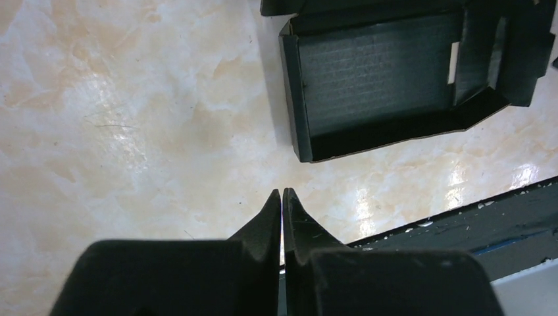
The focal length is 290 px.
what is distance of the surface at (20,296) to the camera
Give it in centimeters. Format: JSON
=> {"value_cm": 22}
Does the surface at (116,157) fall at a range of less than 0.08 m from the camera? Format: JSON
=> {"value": false}
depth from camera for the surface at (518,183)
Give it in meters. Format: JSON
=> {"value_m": 0.28}
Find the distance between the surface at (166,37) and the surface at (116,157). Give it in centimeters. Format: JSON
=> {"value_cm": 9}
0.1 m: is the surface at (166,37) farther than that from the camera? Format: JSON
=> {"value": true}
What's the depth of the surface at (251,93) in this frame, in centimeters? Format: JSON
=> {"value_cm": 19}
